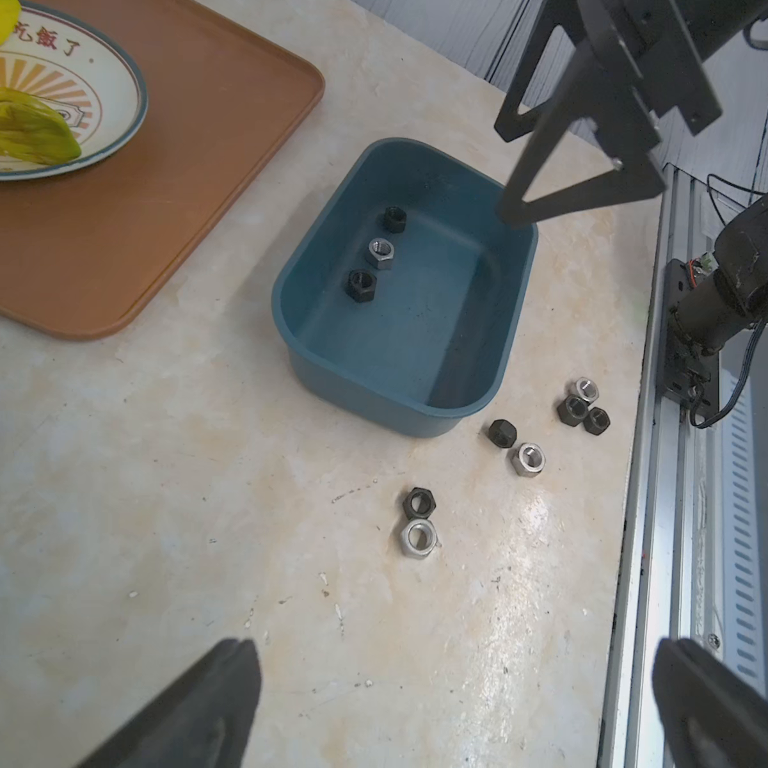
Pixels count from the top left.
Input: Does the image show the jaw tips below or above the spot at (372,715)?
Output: In the image, the jaw tips are above the spot at (372,715).
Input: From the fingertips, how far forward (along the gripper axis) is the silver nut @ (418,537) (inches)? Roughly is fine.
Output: 7 inches.
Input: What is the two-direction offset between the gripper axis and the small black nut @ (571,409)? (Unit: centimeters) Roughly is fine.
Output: Right 12 centimeters, then down 9 centimeters.
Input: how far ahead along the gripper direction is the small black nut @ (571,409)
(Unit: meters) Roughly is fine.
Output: 0.28 meters.
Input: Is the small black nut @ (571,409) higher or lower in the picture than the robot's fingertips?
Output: In the picture, the small black nut @ (571,409) appears higher than the robot's fingertips.
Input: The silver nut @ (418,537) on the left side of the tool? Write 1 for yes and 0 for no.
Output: 1
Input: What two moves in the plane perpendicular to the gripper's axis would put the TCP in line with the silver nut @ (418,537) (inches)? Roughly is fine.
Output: Left 1 inch, then down 5 inches.
